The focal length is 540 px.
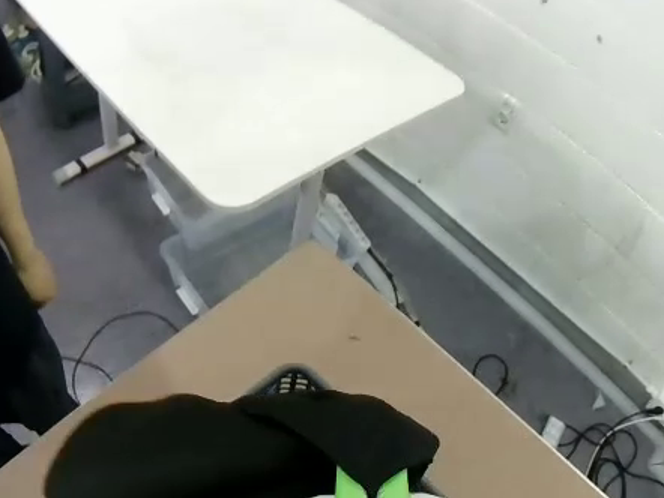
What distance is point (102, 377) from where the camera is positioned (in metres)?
1.435

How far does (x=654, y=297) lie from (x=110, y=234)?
68.92 inches

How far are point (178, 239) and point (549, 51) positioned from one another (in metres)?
1.199

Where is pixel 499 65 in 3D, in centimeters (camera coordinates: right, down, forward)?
(48.9, -55.4, 150.1)

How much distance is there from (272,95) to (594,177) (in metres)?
0.996

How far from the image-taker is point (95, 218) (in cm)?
176.0

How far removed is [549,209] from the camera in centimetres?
161.4

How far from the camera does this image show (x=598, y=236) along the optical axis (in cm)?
151.1

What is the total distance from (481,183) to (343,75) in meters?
0.926

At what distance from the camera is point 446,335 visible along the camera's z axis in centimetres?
171.7

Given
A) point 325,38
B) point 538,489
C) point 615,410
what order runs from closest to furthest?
point 538,489, point 325,38, point 615,410

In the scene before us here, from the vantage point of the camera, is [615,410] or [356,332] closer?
[356,332]

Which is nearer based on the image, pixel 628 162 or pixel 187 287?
pixel 628 162

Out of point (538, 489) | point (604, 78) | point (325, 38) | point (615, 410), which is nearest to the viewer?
point (538, 489)

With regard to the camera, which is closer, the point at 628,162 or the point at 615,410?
the point at 628,162

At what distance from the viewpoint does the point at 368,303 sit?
2.241ft

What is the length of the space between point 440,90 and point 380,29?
0.767 ft

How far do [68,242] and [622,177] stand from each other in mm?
1732

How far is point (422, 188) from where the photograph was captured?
2.003 meters

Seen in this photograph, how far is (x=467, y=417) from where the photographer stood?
60.8 cm

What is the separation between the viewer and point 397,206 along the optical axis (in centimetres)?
201.6

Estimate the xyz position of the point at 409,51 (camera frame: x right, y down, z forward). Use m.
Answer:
(0.159, -0.421, 1.096)

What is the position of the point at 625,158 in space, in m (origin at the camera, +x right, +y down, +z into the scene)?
(0.798, -0.263, 1.326)
